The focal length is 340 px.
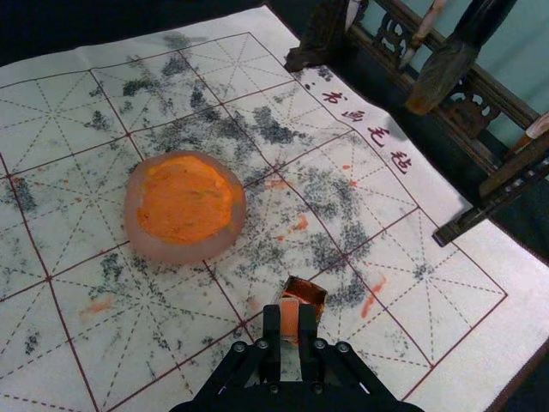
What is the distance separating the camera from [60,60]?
342 mm

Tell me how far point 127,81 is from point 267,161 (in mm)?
170

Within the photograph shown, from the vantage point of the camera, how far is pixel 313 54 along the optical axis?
0.386 m

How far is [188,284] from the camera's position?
245 millimetres

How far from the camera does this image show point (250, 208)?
0.288 m

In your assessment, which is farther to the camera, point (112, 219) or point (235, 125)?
point (235, 125)

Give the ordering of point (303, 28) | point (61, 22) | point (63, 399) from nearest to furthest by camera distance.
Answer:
1. point (63, 399)
2. point (61, 22)
3. point (303, 28)

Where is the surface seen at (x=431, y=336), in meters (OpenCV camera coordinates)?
(0.119, 0.098, 0.251)

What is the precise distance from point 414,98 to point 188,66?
238mm

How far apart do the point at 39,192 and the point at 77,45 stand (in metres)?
0.188

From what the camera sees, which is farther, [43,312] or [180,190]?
[180,190]

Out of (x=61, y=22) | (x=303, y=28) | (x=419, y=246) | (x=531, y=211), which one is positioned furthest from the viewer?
(x=303, y=28)

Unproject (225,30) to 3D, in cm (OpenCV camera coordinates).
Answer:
(-5.8, -21.8, 41.6)

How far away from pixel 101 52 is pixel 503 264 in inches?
17.55

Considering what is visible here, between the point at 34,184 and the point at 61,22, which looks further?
the point at 61,22

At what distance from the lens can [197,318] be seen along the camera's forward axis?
233 mm

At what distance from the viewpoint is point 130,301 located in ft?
0.762

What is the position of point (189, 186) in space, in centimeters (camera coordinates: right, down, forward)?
(-6.7, -1.6, 27.4)

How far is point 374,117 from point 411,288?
0.604ft

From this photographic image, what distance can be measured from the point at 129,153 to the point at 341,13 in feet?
0.841

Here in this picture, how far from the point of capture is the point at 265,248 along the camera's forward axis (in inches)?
10.51

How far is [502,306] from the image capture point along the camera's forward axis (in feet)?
0.886

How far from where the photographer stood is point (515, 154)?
0.257 meters
